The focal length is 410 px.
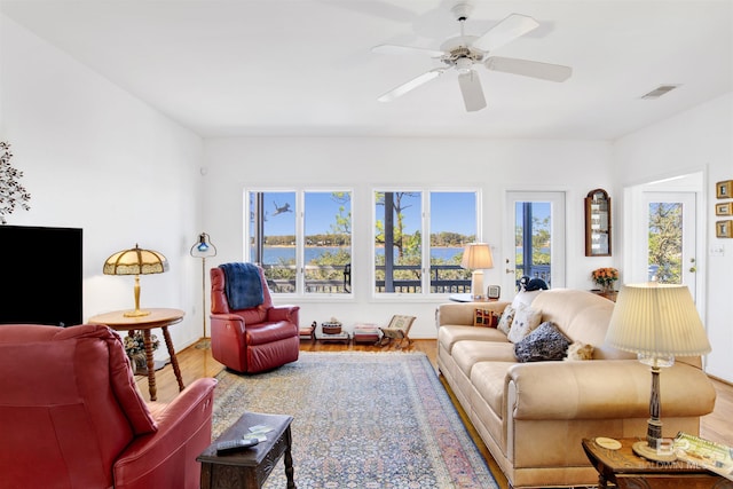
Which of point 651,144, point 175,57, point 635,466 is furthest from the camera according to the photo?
point 651,144

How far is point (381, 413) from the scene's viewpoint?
304 cm

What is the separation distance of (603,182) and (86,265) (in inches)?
235

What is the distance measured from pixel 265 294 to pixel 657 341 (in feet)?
12.3

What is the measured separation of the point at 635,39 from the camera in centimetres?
281

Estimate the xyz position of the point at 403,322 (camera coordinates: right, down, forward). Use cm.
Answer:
(47, 98, 515)

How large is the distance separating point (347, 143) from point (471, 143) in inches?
65.0

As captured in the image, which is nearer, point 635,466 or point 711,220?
point 635,466

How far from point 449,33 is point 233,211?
3.74 meters

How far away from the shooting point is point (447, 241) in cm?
562

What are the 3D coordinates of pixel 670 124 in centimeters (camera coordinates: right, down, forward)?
(339, -134, 456)

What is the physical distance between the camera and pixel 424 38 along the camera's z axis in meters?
2.79

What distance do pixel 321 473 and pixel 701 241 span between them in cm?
435

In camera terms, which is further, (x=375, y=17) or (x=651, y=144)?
(x=651, y=144)

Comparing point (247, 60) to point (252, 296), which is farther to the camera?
point (252, 296)

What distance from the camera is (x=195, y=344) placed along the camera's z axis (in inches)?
201

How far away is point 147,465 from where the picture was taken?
55.4 inches

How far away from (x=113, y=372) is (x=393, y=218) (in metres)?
4.51

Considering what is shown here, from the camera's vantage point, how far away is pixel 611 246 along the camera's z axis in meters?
5.51

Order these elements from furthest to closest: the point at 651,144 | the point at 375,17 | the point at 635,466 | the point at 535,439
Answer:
the point at 651,144
the point at 375,17
the point at 535,439
the point at 635,466

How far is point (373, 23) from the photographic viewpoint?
2602mm

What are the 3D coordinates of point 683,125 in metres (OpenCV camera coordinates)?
(3.39, -1.27, 4.38)

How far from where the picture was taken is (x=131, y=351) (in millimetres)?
3344
